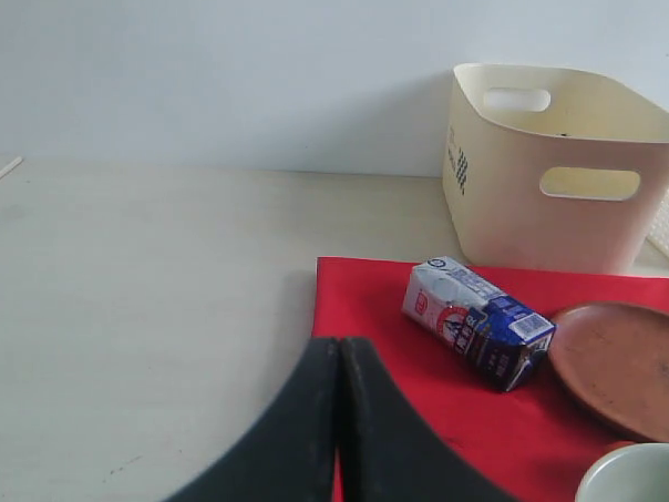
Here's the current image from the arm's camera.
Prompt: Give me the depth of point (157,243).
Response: 54.3 cm.

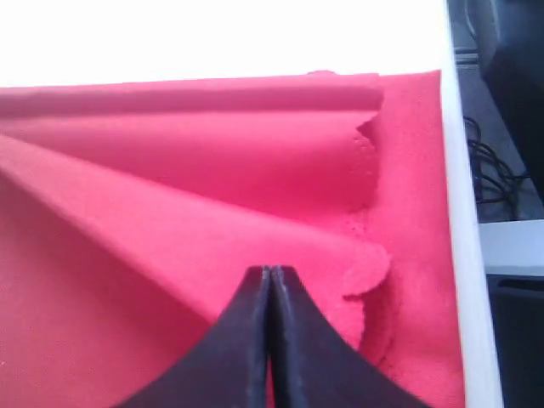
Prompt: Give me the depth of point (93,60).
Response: 22.1 cm.

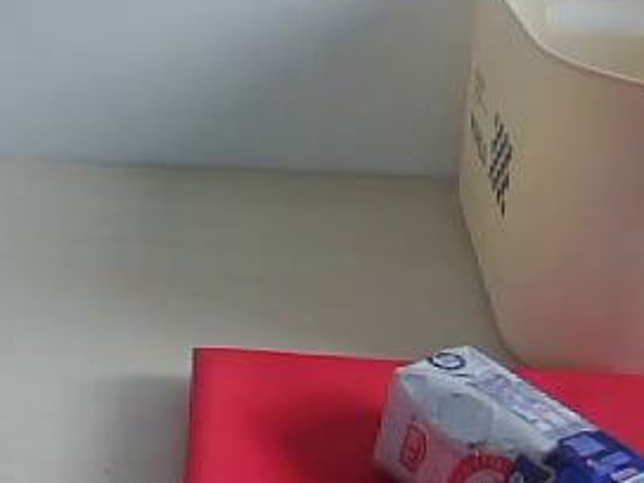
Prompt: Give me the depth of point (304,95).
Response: 68.5 cm.

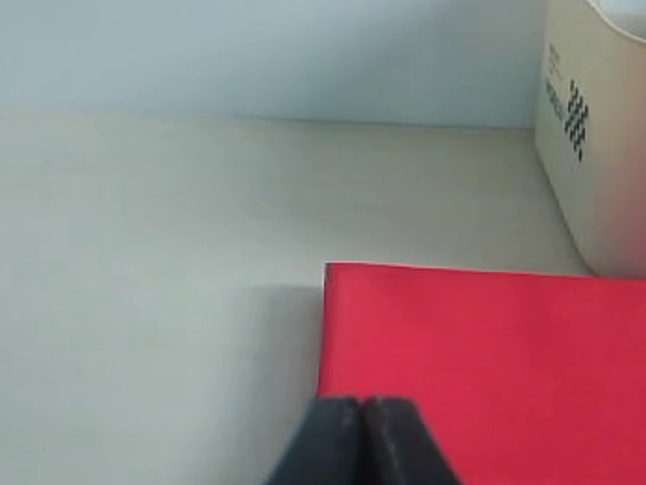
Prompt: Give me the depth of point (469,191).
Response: 61.1 cm.

